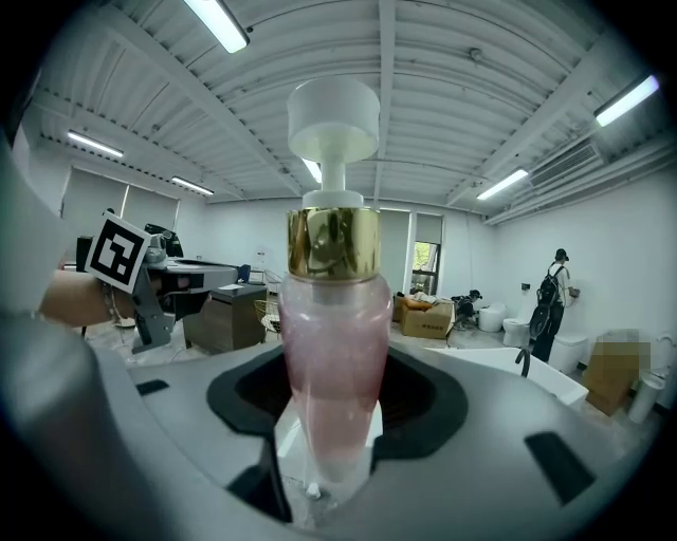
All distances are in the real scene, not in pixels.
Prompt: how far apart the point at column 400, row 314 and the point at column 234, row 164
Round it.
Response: 4.4 m

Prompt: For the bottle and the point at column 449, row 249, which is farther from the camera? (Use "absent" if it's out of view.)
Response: the point at column 449, row 249

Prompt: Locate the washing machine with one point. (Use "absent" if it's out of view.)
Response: absent

